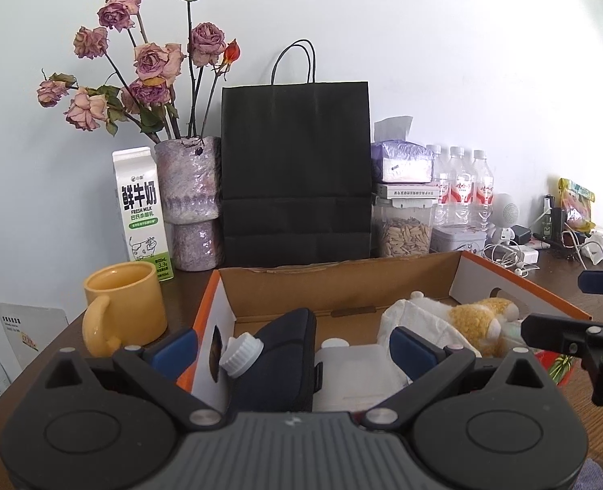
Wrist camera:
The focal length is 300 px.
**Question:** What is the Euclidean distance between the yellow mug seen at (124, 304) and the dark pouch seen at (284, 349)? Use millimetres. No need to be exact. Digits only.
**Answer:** 184

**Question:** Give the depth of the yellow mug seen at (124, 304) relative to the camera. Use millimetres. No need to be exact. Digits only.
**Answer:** 277

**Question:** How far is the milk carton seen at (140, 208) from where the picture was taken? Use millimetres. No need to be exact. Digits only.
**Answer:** 442

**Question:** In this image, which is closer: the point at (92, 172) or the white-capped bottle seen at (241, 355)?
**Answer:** white-capped bottle seen at (241, 355)

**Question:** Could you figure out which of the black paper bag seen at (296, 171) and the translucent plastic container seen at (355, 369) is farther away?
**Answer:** black paper bag

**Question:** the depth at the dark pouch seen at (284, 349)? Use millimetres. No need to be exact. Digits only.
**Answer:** 224

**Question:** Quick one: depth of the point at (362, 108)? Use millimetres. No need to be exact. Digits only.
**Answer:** 462

